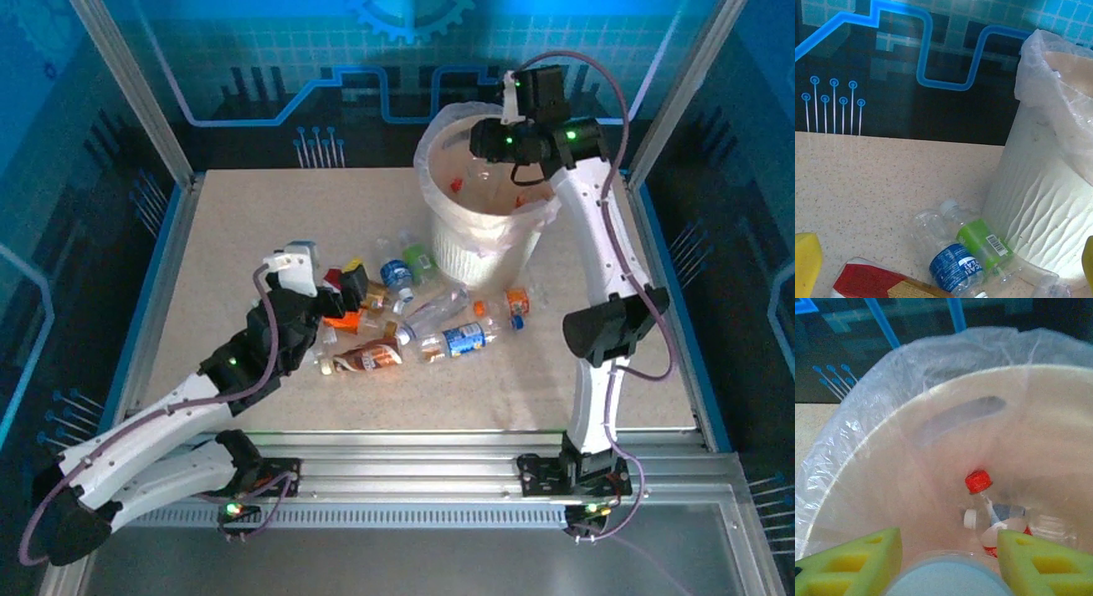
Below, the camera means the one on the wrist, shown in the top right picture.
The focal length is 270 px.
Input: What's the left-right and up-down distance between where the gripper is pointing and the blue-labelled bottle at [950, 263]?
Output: left: 0 mm / down: 217 mm
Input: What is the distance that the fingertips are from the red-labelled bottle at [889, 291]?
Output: 247 mm
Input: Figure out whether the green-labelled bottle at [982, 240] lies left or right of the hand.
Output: right
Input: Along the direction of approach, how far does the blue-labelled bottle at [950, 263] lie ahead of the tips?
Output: 176 mm
